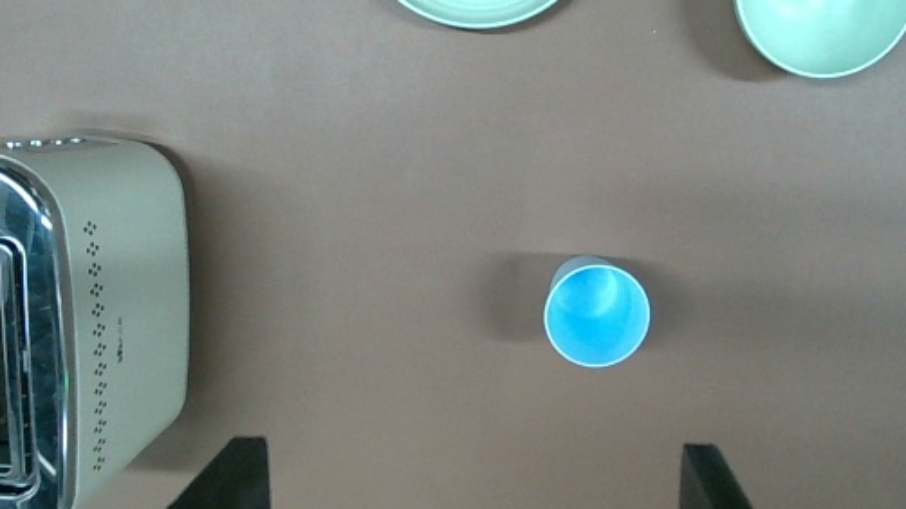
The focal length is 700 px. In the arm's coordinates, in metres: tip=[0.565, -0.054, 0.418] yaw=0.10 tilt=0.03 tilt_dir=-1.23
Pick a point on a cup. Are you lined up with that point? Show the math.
Cup: pixel (596, 316)
Going straight down, the gripper lands at: (504, 232)
Offset right in the picture: about 0.075 m
Offset up in the picture: about -0.071 m
Picture right, in the arm's axes = (cos(yaw), sin(yaw)) = (cos(0.10), sin(0.10)) = (0.995, 0.100)
Picture up, in the arm's axes = (-sin(yaw), cos(yaw)) = (-0.100, 0.995)
Move = offset right * picture right + offset up * picture up = 0.075 * (0.995, 0.100) + (-0.071) * (-0.100, 0.995) = (0.082, -0.063) m
New position = tip + move = (0.565, -0.054) + (0.082, -0.063) = (0.647, -0.117) m
Length of the move = sqrt(0.082^2 + (-0.063)^2) = 0.103 m
Lined up (within 0.02 m)? 0.103 >= 0.02, so no
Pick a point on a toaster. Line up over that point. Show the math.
Toaster: pixel (64, 255)
Going straight down, the gripper lands at: (504, 232)
Offset right in the picture: about -0.257 m
Offset up in the picture: about 0.018 m, after correcting for the viewing angle (in raw pixels, the point is below the landing spot)
Picture right, in the arm's axes = (cos(yaw), sin(yaw)) = (cos(0.10), sin(0.10)) = (0.995, 0.100)
Picture up, in the arm's axes = (-sin(yaw), cos(yaw)) = (-0.100, 0.995)
Move = offset right * picture right + offset up * picture up = -0.257 * (0.995, 0.100) + 0.018 * (-0.100, 0.995) = (-0.258, -0.008) m
New position = tip + move = (0.565, -0.054) + (-0.258, -0.008) = (0.307, -0.062) m
Length of the move = sqrt((-0.258)^2 + (-0.008)^2) = 0.258 m
Lined up to begin with (within 0.02 m)? 0.258 >= 0.02, so no
